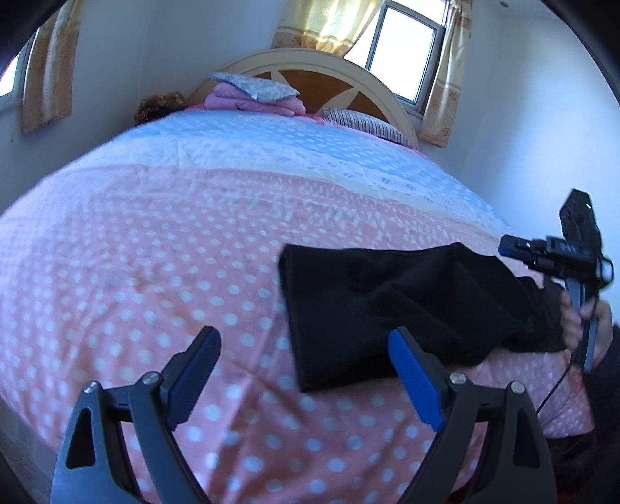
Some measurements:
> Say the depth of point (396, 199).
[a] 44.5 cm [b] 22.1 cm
[a] 44.5 cm
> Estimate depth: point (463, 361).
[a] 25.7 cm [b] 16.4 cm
[b] 16.4 cm
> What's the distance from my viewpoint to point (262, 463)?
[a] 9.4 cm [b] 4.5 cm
[a] 9.4 cm
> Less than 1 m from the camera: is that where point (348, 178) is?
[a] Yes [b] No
[a] Yes
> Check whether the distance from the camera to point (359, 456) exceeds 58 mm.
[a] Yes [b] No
[a] Yes
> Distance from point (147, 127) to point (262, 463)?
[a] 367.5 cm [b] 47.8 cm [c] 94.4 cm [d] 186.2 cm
[c] 94.4 cm
